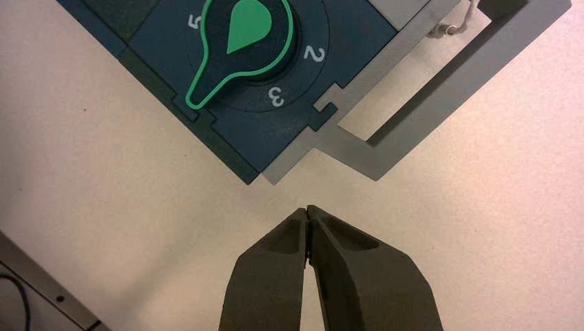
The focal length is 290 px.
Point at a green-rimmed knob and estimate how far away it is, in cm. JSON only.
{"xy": [248, 31], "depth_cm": 12.6}
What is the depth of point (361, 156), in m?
0.15
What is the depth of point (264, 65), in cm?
13.0
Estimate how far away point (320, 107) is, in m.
0.15
